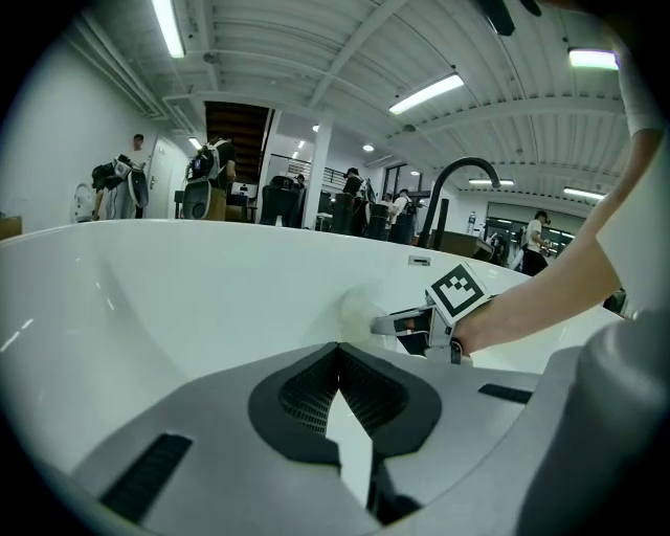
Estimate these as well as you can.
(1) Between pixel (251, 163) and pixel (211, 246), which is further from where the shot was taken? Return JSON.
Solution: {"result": "pixel (251, 163)"}
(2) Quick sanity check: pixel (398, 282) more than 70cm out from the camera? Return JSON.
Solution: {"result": false}
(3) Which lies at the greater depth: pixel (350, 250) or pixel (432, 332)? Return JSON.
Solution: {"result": "pixel (350, 250)"}
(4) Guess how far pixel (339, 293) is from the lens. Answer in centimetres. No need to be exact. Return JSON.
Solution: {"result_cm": 32}
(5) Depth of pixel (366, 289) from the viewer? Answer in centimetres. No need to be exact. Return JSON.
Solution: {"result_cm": 35}
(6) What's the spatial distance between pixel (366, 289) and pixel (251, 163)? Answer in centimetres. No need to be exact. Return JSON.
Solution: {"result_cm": 432}
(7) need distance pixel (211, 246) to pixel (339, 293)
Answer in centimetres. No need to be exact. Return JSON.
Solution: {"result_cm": 24}
